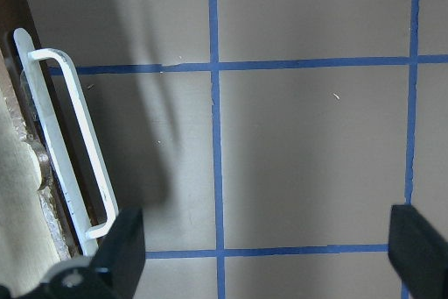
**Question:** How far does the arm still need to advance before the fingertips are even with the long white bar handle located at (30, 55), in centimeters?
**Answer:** 18.9

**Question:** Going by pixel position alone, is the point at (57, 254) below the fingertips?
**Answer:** yes

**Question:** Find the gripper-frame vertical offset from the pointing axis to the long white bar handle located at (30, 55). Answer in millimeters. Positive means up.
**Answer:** 51

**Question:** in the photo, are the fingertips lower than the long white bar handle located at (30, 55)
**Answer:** yes

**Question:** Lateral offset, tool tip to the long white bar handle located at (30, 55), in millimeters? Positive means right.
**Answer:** -186

